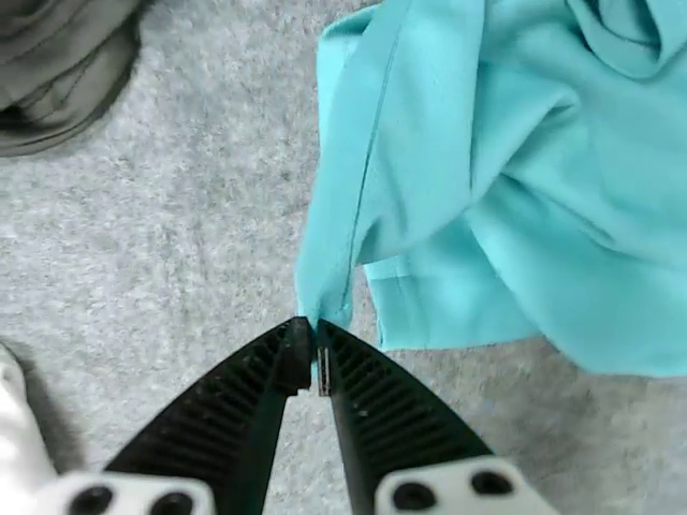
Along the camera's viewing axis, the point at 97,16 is 169mm out.
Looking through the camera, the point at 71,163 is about 203mm away.
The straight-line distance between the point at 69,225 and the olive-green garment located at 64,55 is 72mm.
